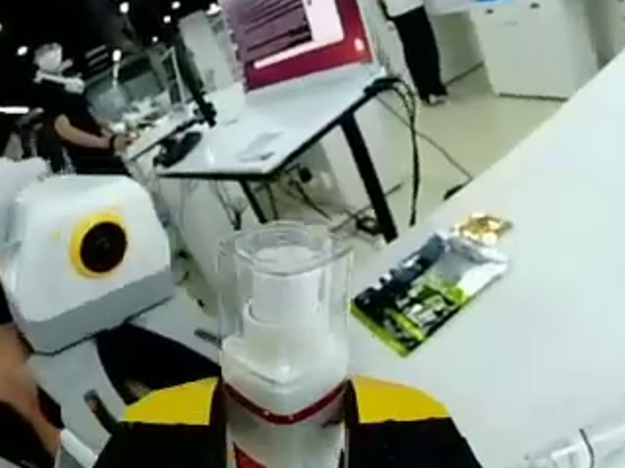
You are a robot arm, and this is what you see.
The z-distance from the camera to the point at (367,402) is 9.5 centimeters.
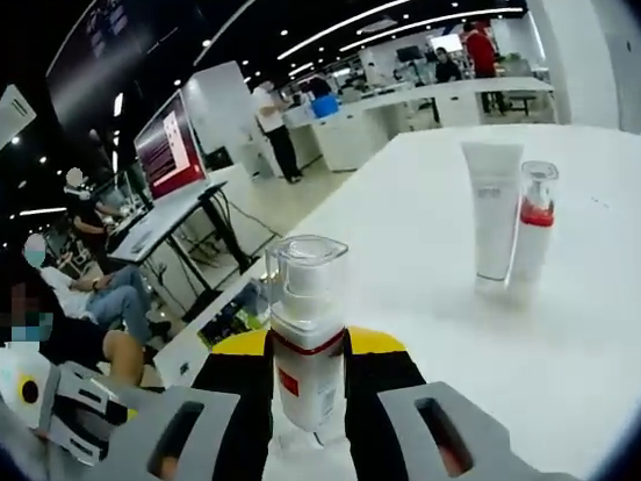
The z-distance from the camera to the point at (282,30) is 343.3 centimeters.
